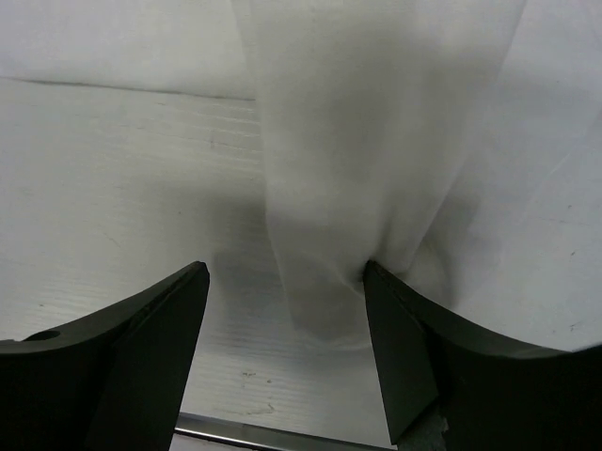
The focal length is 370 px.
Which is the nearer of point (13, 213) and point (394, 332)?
point (394, 332)

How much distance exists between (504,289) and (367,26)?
0.371ft

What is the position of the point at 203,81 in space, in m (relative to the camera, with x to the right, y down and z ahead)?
(-0.032, -0.049, 0.120)

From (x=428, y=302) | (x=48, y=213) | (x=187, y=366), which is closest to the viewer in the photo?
(x=428, y=302)

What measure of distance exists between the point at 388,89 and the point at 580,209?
8.1 cm

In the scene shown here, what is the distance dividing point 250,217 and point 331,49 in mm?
66

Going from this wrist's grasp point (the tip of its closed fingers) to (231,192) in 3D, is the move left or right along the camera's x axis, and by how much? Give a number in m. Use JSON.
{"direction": "left", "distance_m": 0.020}

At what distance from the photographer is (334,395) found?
0.629 ft

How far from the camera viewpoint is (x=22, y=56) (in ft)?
0.400

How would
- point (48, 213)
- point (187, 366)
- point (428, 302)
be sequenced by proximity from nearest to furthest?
point (428, 302) < point (187, 366) < point (48, 213)

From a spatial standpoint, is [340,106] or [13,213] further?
[13,213]

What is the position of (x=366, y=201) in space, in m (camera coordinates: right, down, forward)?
(0.024, -0.011, 0.134)

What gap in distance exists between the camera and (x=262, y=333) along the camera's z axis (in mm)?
175

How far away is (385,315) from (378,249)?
0.116 ft

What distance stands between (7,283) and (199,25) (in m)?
0.156

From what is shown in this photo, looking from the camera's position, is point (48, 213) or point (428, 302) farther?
point (48, 213)

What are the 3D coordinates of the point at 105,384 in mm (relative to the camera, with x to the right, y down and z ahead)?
(-38, 30, 72)

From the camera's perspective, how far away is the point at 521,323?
156 mm

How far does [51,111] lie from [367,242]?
0.125m

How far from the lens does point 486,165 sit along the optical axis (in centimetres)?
12.3

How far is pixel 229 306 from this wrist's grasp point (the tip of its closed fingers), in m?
0.037

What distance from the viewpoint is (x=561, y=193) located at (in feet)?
0.414

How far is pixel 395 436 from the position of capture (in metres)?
0.102

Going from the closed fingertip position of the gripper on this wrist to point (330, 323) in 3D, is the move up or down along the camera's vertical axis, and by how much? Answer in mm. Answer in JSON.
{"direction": "down", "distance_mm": 25}

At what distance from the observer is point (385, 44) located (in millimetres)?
108

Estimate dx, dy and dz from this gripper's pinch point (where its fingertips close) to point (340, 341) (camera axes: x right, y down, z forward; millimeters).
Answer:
(25, 35, 21)

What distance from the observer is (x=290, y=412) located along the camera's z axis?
0.204m
